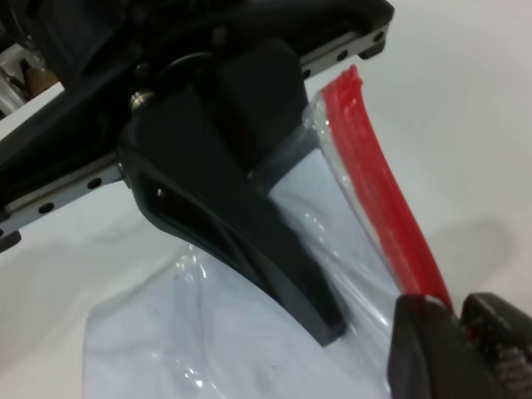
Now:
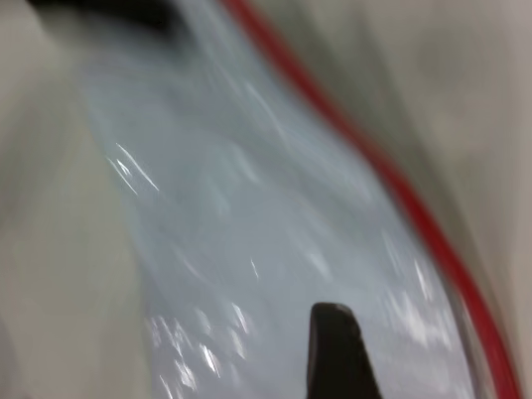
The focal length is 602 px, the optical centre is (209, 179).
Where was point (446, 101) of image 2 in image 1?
out of view
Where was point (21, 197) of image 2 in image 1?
out of view
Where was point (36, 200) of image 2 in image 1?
out of view
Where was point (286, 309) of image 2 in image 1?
out of view
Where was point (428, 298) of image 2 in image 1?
out of view
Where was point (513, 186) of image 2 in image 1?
out of view
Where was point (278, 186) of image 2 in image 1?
out of view
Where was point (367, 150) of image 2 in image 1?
out of view
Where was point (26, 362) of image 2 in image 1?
out of view
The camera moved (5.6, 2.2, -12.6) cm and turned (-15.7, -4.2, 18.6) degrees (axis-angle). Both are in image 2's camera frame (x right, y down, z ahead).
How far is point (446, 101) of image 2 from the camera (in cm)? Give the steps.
Same point in image 1: out of view, so can't triangulate
Estimated depth ~ 27.1 cm
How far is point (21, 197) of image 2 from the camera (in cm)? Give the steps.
Same point in image 1: out of view, so can't triangulate
Estimated depth ~ 51.0 cm
